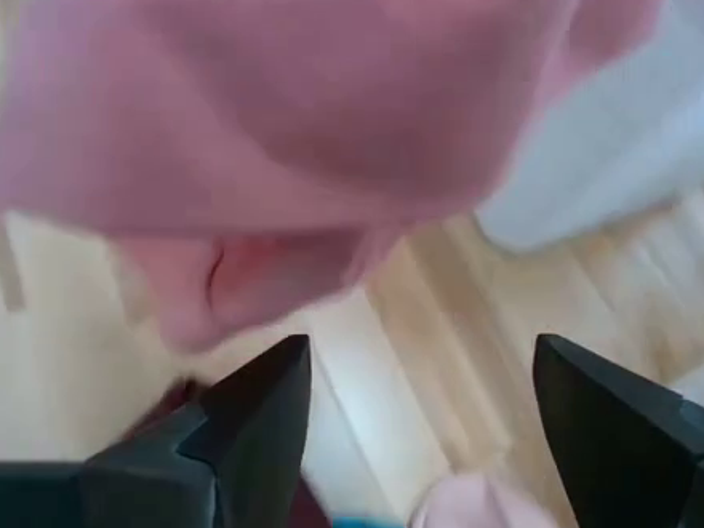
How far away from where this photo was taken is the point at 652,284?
400mm

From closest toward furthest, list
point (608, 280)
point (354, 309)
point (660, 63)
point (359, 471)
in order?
1. point (660, 63)
2. point (359, 471)
3. point (354, 309)
4. point (608, 280)

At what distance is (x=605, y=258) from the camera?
0.400 metres

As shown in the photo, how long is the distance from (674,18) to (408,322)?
207 mm

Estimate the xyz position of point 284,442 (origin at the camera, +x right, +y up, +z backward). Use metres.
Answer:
(-0.011, -0.029, -0.085)

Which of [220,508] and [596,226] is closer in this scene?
[220,508]

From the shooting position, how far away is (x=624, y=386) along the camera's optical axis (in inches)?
3.05

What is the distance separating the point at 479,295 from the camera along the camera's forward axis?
1.152ft

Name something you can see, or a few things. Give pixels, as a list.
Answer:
- pink garment (285, 109)

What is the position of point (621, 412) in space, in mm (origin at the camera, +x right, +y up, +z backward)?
(38, -21, -71)

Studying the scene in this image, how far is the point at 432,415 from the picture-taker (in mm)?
301

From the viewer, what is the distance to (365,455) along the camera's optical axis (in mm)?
280

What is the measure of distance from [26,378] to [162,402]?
72 millimetres

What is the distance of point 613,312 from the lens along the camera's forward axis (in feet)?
1.233

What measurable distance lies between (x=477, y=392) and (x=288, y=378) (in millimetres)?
253

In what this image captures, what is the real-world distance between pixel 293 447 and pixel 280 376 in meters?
0.016

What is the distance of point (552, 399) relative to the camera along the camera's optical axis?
93mm

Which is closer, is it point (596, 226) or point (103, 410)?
point (103, 410)
